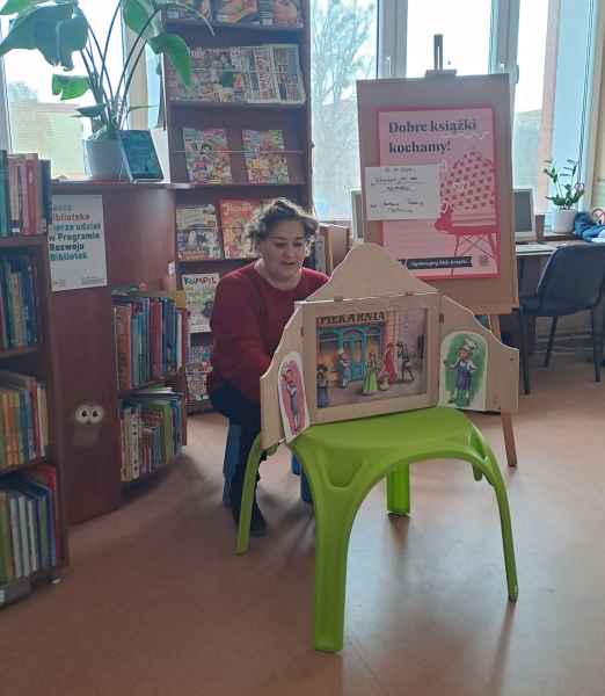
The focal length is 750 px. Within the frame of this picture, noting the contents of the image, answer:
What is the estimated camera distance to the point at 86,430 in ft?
8.09

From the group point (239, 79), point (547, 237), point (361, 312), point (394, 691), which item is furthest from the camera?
point (547, 237)

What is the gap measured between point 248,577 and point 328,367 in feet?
2.14

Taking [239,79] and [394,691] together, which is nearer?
[394,691]

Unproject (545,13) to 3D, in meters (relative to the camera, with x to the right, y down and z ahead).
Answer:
(1.50, -2.06, 4.63)

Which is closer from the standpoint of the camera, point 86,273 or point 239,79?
point 86,273

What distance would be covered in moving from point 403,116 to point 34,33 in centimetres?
124

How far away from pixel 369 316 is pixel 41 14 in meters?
1.44

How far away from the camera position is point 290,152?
12.1ft

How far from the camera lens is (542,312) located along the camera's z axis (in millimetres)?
4090

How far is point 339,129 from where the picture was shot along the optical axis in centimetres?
432

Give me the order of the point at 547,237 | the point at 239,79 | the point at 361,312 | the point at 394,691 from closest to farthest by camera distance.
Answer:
the point at 394,691, the point at 361,312, the point at 239,79, the point at 547,237

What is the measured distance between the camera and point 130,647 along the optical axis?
184cm

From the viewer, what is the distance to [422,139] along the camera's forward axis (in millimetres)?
2609

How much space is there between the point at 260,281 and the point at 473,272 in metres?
0.82

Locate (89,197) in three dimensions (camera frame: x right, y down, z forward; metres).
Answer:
(-0.67, -0.47, 2.36)

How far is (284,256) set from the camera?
2324mm

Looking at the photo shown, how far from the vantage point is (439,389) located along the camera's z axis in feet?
7.32

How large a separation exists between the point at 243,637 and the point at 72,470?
899mm

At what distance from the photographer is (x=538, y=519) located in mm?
2508

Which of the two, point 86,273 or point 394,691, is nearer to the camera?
point 394,691

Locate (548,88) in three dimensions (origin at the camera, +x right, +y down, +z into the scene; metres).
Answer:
(1.57, -1.65, 4.79)

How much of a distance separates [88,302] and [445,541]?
1359 millimetres
